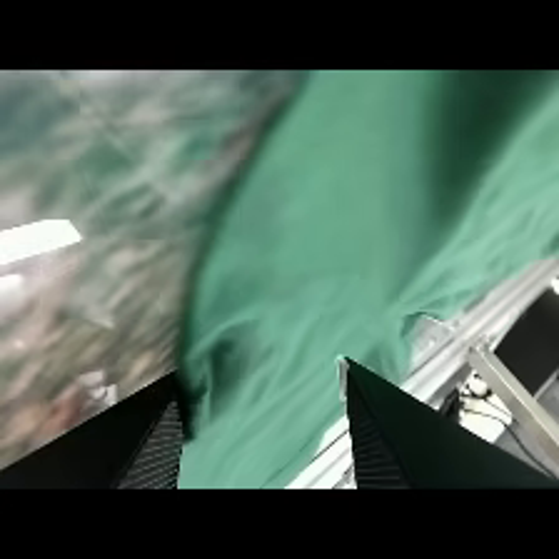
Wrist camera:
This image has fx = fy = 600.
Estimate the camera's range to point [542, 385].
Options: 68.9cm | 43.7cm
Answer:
68.9cm
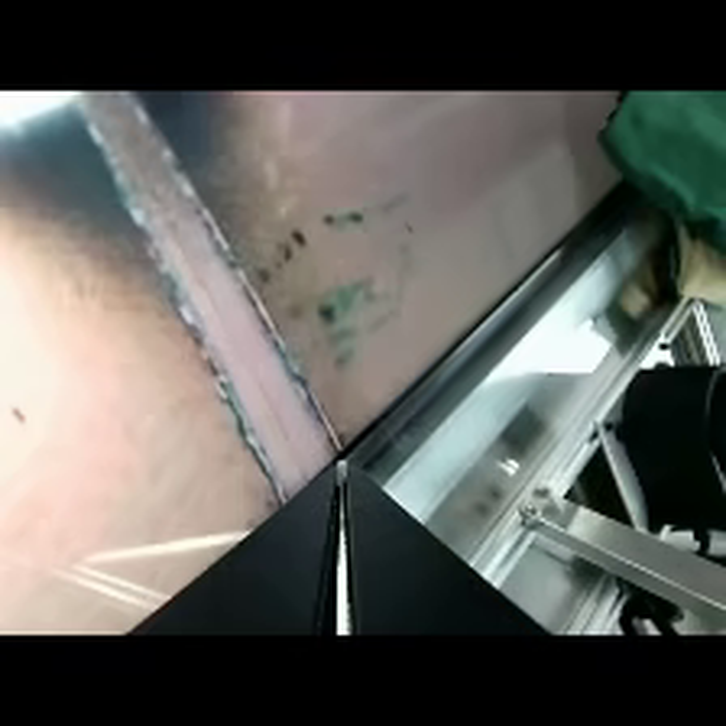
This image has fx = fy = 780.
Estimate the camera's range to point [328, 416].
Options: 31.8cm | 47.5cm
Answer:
47.5cm
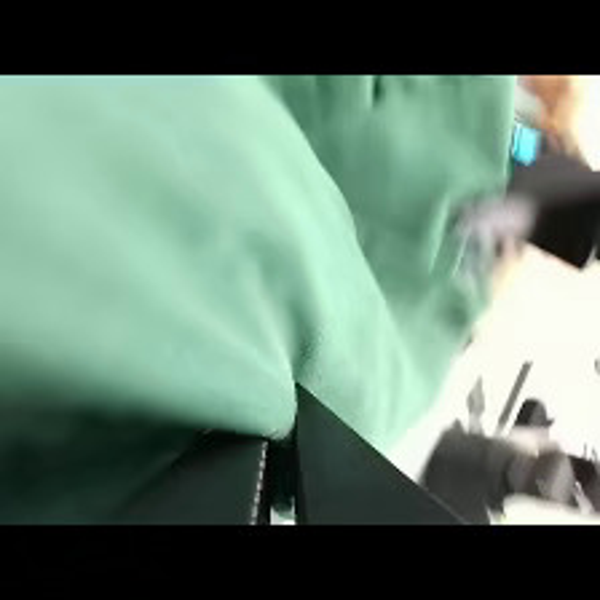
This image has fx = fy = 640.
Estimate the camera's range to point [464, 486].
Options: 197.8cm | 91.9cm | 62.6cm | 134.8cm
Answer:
62.6cm
